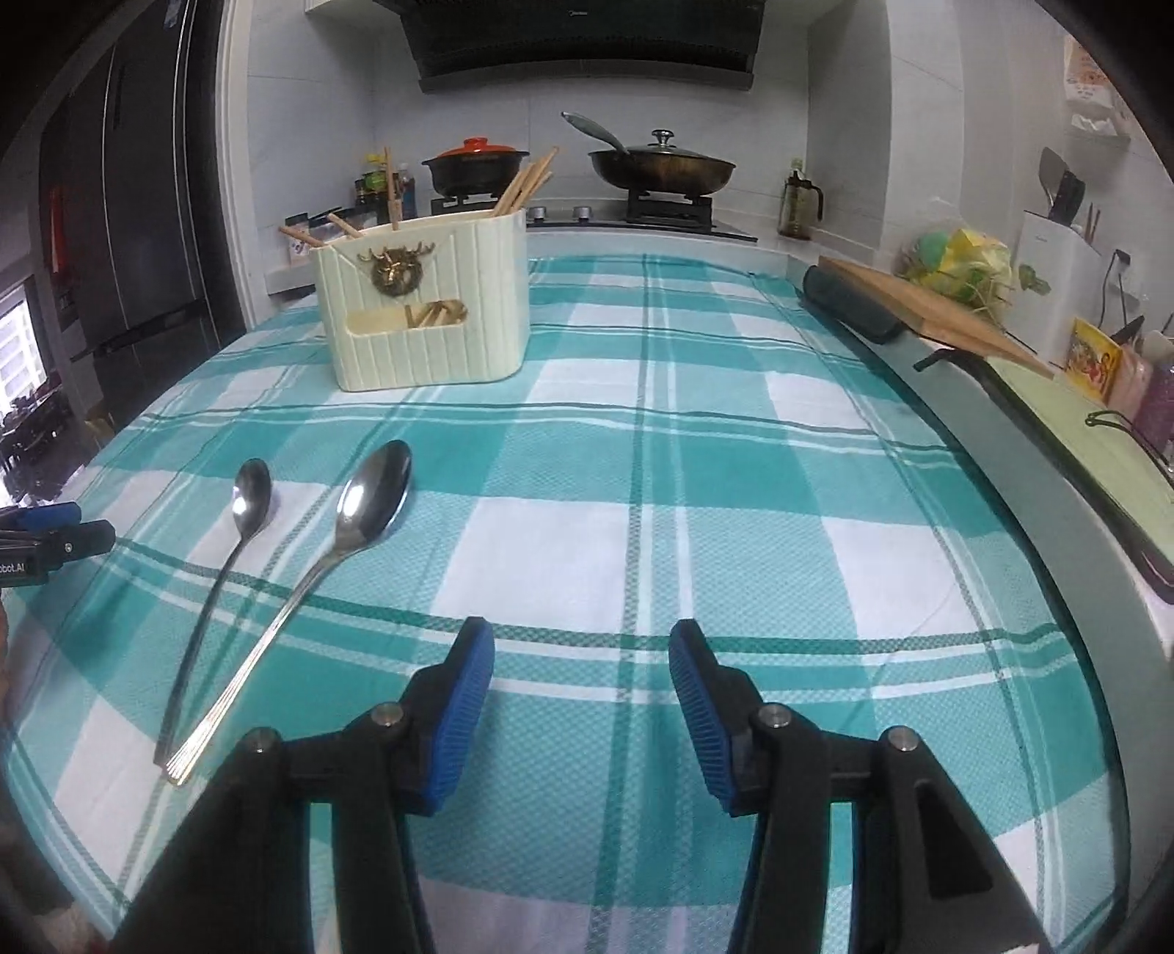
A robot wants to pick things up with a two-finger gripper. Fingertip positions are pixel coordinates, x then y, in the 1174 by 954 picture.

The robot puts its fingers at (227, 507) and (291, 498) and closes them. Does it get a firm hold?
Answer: Yes

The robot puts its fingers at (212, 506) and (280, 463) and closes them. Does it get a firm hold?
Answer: No

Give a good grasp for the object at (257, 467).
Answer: [[220, 529], [293, 481]]

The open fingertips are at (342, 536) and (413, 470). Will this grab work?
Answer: No

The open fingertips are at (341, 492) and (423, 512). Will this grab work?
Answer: Yes

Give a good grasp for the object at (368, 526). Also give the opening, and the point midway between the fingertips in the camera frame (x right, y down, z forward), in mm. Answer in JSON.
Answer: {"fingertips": [[321, 514], [437, 481]], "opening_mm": 65, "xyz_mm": [-104, -5, 217]}

